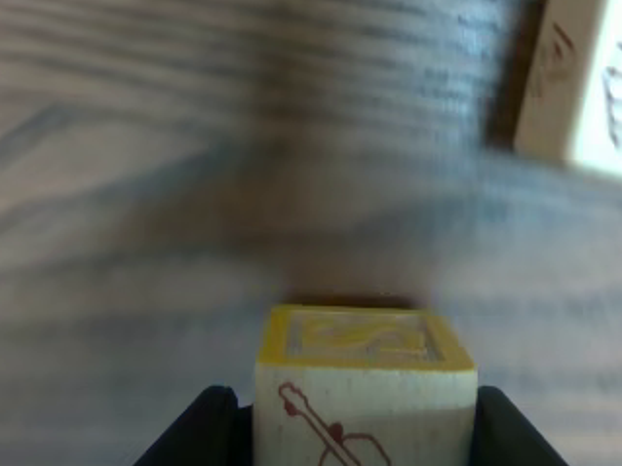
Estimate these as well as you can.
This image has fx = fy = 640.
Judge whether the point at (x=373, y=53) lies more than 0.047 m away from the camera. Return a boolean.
true
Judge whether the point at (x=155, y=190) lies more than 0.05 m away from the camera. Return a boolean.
true
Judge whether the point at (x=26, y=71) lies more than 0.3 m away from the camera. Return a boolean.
false
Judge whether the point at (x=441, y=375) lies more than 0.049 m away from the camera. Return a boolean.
true
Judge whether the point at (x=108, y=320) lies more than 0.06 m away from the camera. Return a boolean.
true
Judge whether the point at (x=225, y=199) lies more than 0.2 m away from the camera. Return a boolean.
false
